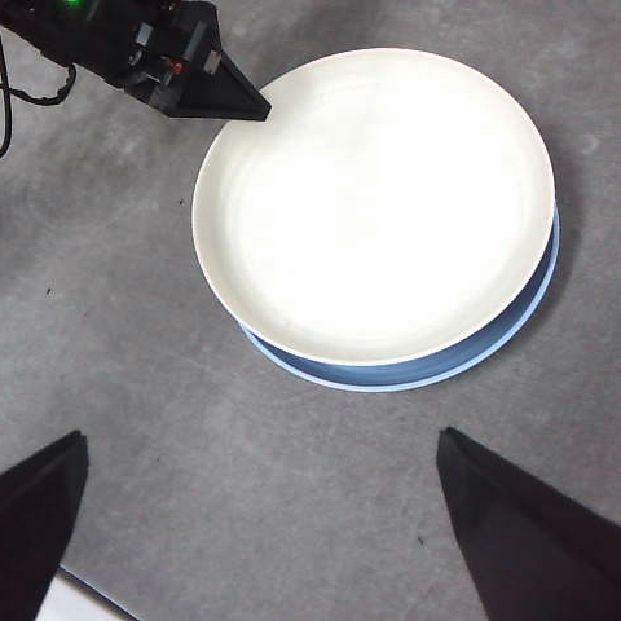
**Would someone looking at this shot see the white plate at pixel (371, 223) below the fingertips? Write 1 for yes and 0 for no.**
0

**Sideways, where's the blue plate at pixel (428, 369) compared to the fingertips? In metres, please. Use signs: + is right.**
0.090

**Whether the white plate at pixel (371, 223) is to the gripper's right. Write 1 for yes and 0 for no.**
1

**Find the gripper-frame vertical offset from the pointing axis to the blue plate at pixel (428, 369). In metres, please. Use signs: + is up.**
-0.074

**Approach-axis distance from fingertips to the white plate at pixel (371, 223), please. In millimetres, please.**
258

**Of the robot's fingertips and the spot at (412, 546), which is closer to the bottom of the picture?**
the spot at (412, 546)

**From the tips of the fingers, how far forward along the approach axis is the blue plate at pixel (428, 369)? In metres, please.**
0.180

